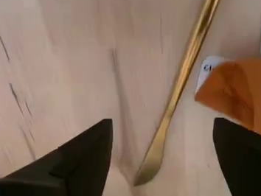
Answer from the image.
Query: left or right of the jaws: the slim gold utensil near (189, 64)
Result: Right
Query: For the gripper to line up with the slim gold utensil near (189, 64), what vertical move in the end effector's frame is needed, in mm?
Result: 18 mm up
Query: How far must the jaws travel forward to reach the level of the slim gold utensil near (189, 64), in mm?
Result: Around 51 mm
